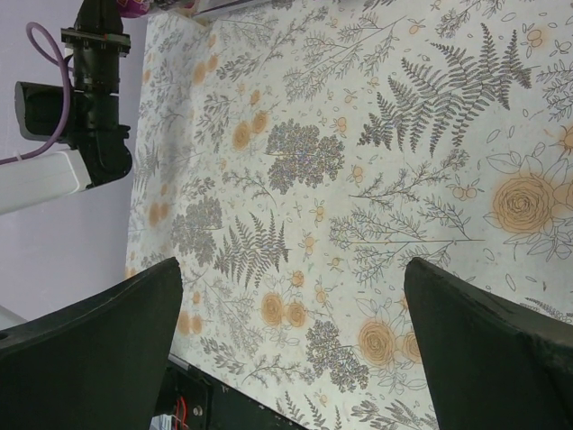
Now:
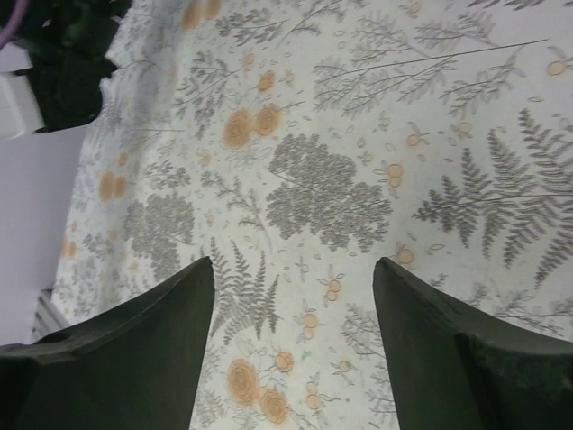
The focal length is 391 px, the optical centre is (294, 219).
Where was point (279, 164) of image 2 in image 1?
[272, 147]
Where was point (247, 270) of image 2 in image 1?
[263, 227]
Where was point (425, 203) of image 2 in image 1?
[362, 133]
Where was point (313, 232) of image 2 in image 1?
[301, 181]
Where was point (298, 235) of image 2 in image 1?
[291, 188]
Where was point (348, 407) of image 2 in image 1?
[343, 288]
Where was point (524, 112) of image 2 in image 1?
[403, 59]
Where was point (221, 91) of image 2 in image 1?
[226, 115]
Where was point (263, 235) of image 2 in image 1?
[270, 198]
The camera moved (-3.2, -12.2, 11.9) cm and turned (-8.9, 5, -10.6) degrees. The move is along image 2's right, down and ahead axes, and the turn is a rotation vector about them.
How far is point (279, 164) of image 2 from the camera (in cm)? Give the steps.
In image 1: (272, 147)
Lens distortion: small
Without the rotation = (272, 147) rotated by (8.9, -5, 10.6) degrees = (256, 75)
Shift in y = 75 − 164 = -89 px
Pixels from centre = 75 − 219 = -144 px
Depth = (focal length × move down − pixels from centre × move ahead) / shift = (391 × (-12.2) − (-144) × 11.9) / (-89) = (-4770.2 − (-1713.6)) / (-89) = -3056.6 / (-89) = 34.3 cm
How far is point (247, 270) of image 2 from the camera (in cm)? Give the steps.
In image 1: (263, 227)
Lens distortion: small
Without the rotation = (263, 227) rotated by (8.9, -5, 10.6) degrees = (233, 157)
Shift in y = 157 − 270 = -113 px
Pixels from centre = 157 − 219 = -62 px
Depth = (focal length × move down − pixels from centre × move ahead) / shift = (391 × (-12.2) − (-62) × 11.9) / (-113) = (-4770.2 − (-737.8)) / (-113) = -4032.4 / (-113) = 35.7 cm
